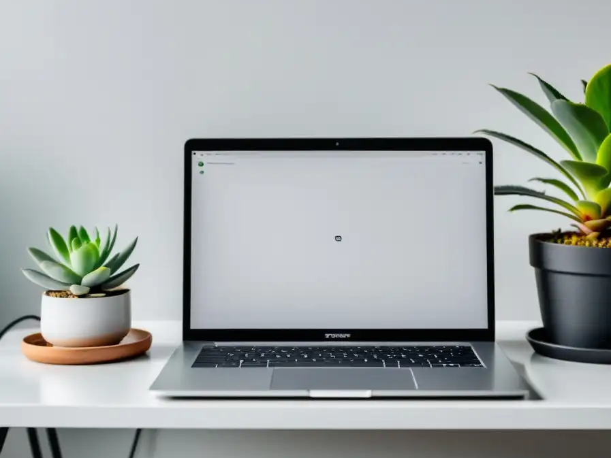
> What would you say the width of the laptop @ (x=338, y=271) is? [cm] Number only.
32.0
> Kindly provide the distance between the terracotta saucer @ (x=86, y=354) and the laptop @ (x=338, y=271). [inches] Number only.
10.6
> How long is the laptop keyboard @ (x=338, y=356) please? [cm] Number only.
27.5
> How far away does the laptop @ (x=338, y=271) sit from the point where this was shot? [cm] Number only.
122.2
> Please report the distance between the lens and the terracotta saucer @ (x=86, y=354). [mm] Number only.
1128
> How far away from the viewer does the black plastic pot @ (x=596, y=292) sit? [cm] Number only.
113.7
